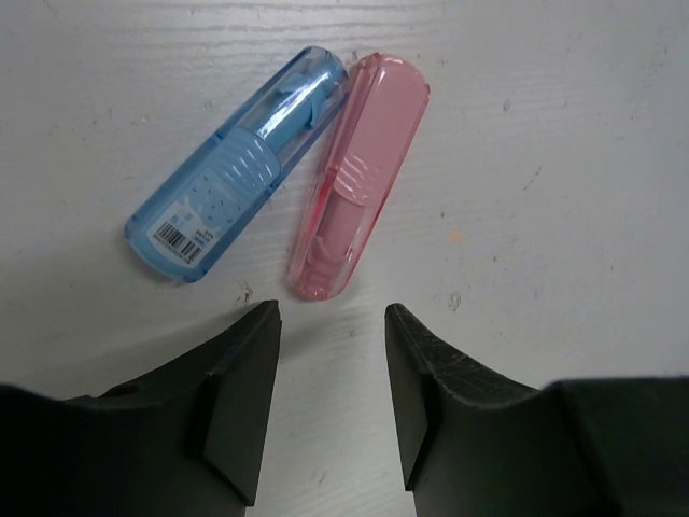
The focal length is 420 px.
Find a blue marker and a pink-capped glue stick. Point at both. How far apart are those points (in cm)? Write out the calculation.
Blue marker: pixel (187, 223), depth ≈ 12.2 cm
Pink-capped glue stick: pixel (381, 115), depth ≈ 14.0 cm
Gap in the image plane ≈ 6.9 cm
Depth gap = 14.0 − 12.2 = 1.8 cm
Straight-line distance = √(gap in the image plane² + depth gap²) = √(6.9² + 1.8²) = 7.1 cm
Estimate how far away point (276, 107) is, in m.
0.13
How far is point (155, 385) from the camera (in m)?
0.08
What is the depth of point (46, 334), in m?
0.13
